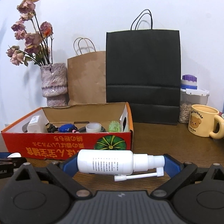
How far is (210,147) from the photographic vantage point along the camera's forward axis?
25.2cm

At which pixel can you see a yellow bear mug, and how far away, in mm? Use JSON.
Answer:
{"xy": [204, 123], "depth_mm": 299}

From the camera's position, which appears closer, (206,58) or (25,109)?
(206,58)

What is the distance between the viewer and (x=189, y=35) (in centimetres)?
39.9

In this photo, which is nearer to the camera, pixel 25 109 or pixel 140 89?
pixel 140 89

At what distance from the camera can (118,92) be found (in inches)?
17.69

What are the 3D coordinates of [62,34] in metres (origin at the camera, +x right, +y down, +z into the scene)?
(-0.266, -0.414, 0.566)

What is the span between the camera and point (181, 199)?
0.042 meters

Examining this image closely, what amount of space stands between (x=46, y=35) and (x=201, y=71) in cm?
60.7

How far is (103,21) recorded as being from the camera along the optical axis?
1.610 ft

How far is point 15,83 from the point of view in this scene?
2.594 ft

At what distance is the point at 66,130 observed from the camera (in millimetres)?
373

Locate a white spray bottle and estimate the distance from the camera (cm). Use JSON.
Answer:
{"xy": [107, 163], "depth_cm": 11.3}

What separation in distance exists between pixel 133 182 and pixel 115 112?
0.912ft

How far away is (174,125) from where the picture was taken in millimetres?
402

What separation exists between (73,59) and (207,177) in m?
0.610

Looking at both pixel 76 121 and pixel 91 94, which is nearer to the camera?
pixel 76 121

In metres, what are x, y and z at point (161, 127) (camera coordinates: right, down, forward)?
(0.157, 0.049, 0.392)

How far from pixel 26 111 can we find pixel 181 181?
1024 millimetres
